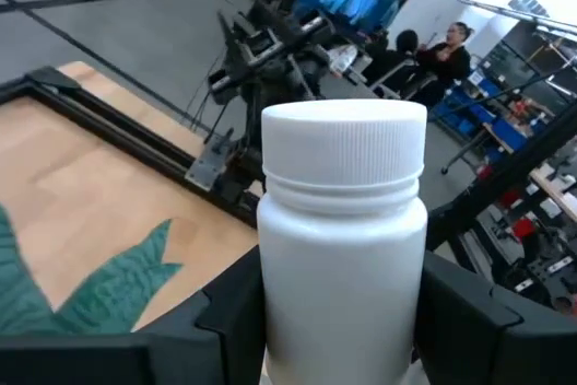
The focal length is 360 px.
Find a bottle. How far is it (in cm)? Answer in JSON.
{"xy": [342, 210], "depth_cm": 7.0}
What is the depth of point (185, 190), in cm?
64.7
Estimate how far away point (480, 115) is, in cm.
508.3
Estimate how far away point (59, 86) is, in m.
0.61
